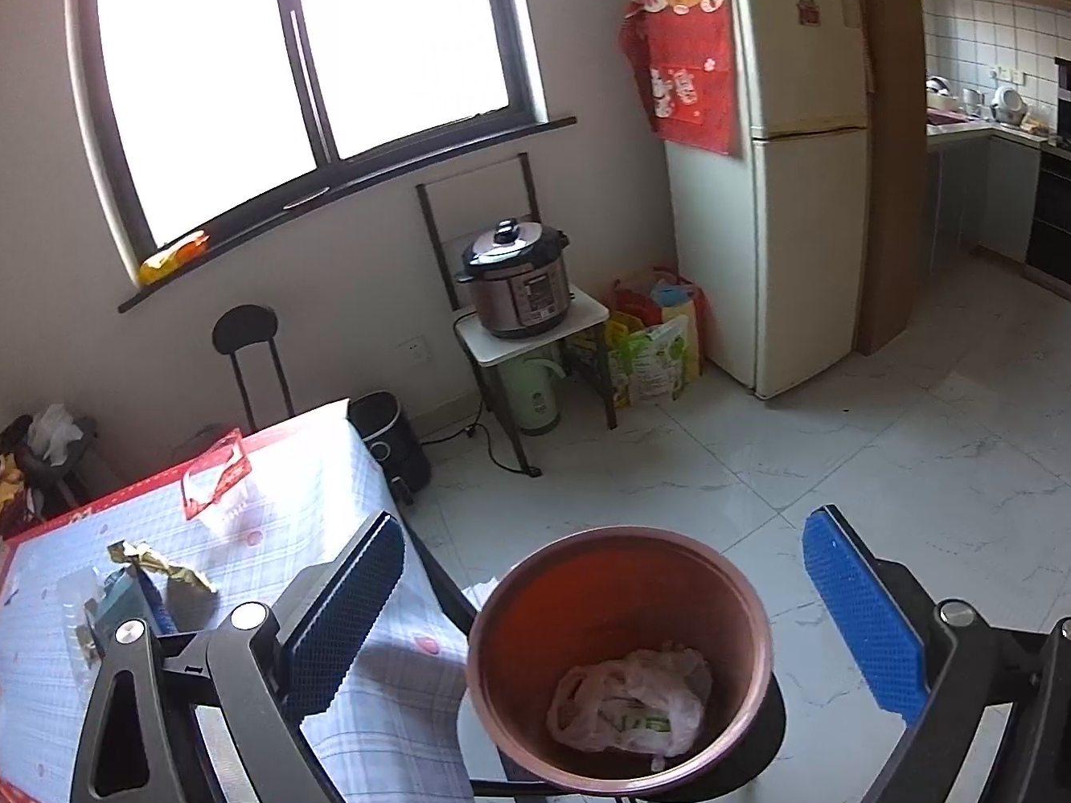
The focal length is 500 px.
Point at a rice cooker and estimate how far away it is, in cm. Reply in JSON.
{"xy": [515, 282], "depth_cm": 122.9}
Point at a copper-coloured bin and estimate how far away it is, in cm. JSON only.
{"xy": [618, 654], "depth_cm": 52.0}
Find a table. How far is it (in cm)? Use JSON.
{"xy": [345, 703], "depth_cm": 27.4}
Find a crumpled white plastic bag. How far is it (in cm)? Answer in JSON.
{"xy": [626, 703], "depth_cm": 43.9}
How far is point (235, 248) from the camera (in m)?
1.13
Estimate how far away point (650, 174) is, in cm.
168.8
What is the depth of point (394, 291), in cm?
146.4
